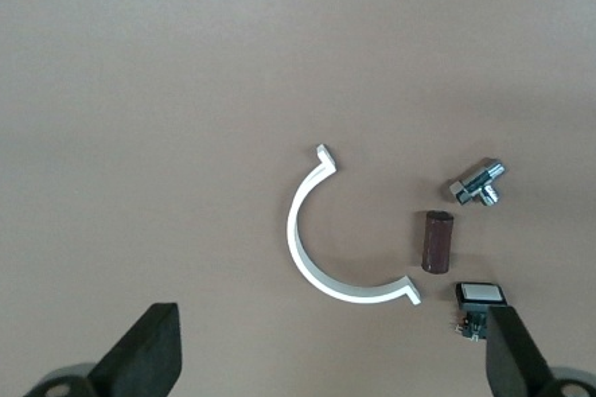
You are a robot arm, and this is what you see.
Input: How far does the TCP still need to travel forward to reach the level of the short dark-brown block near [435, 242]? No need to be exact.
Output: The short dark-brown block near [435, 242]: 37 cm.
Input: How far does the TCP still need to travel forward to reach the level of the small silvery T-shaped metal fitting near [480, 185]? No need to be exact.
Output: The small silvery T-shaped metal fitting near [480, 185]: 37 cm.
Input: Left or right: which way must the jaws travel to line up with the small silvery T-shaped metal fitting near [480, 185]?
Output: Right for the small silvery T-shaped metal fitting near [480, 185].
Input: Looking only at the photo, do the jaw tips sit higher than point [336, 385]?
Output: Yep.
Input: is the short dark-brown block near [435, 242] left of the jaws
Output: Nope
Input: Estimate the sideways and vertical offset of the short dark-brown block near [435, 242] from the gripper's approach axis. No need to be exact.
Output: In the gripper frame, pointing the fingers straight at the short dark-brown block near [435, 242] calls for a shift of 8 cm to the right and 8 cm down.
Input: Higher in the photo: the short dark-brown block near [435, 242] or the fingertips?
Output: The short dark-brown block near [435, 242] is higher in the photo.
